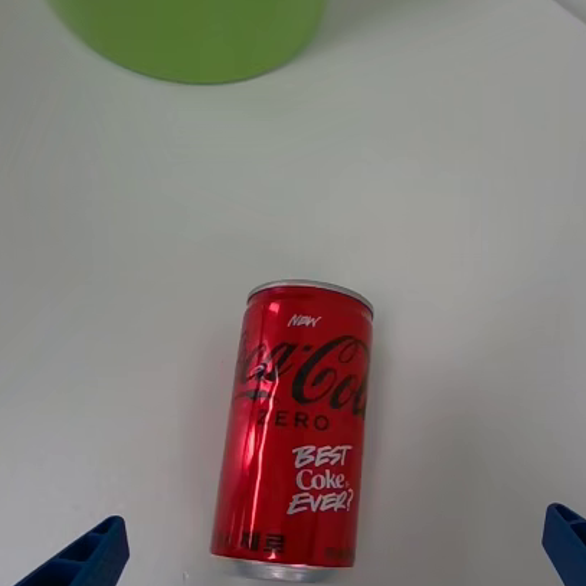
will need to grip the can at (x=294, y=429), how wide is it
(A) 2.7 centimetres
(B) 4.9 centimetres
(B)

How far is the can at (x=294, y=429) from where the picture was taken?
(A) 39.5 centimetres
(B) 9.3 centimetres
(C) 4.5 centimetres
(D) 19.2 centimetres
(D)

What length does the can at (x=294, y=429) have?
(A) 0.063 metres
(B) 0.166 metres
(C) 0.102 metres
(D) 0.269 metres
(C)

